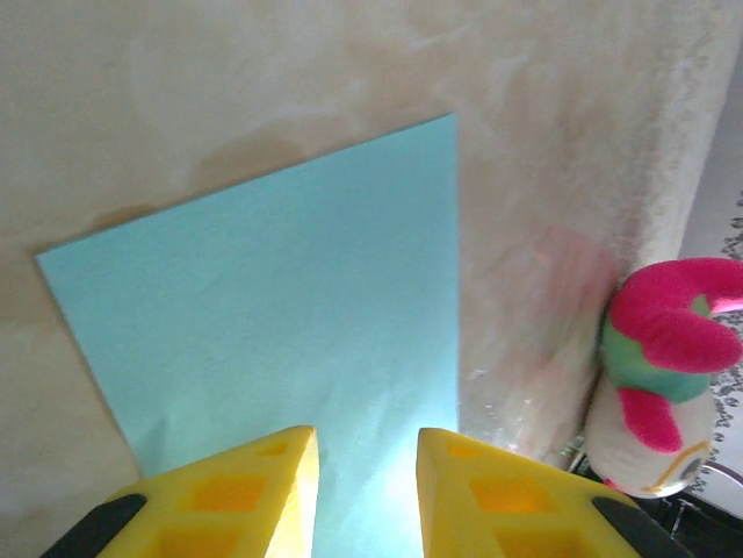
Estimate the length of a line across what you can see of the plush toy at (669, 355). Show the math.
True span: about 17.3 cm
Edge pixels: (646, 497), (685, 259)
Span in pixels = sqrt((685 - 646)^2 + (497 - 259)^2) = 241 px
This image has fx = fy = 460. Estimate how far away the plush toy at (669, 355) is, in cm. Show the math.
Distance from the camera = focal length * true span / span in pixels = 460 * 17.3 / 241 = 33.0 cm
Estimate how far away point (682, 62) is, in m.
0.291
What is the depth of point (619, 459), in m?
0.330
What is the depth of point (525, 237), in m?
0.179
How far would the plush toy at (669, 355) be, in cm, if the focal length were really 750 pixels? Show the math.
Distance from the camera = focal length * true span / span in pixels = 750 * 17.3 / 241 = 53.8 cm
